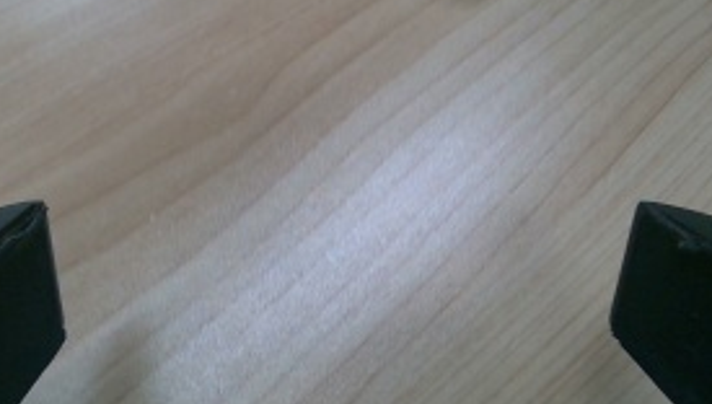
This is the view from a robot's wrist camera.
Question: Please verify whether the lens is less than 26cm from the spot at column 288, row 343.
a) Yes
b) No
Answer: a)

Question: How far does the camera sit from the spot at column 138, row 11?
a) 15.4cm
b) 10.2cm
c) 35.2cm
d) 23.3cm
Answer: a)

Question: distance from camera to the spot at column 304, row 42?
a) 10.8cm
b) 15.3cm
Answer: b)

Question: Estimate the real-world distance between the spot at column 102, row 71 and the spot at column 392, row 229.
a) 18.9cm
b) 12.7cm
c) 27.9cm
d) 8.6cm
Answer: d)

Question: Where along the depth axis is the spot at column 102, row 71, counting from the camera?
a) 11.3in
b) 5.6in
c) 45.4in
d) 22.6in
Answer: b)

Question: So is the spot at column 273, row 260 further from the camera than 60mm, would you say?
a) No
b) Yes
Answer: b)

